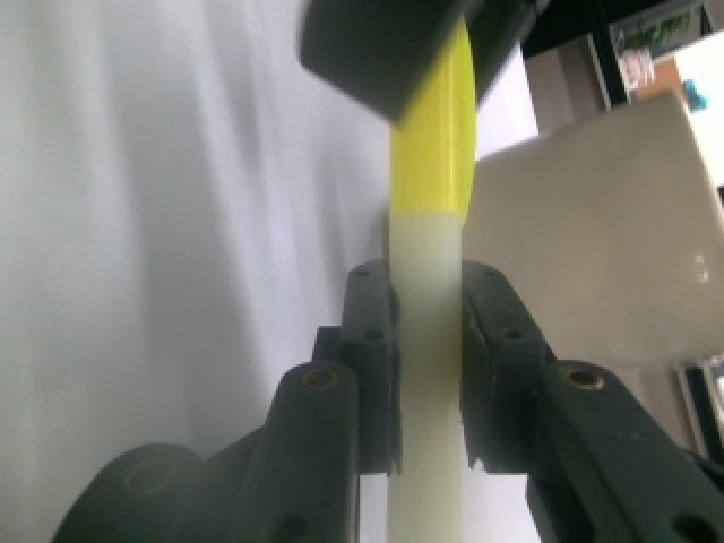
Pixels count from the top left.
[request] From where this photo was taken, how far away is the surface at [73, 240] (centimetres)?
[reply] Maybe 10.0 cm.
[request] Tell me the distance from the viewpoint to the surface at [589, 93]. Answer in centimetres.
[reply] Estimated at 145.4 cm.
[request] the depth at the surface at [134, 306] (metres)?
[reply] The surface at [134, 306] sits about 0.107 m away.
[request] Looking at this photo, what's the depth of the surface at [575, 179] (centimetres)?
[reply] It's about 14.6 cm away.
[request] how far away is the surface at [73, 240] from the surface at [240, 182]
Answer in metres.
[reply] Around 0.052 m, point to point.
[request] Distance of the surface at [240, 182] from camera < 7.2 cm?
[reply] No
